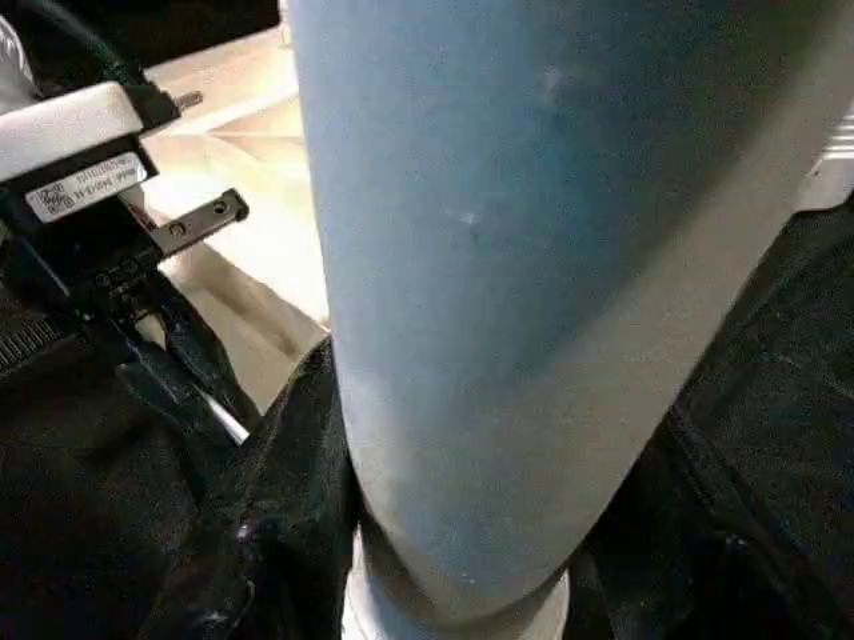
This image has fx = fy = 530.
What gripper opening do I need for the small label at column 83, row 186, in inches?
It's about 0.4in across.
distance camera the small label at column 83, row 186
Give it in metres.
Looks like 0.170m.
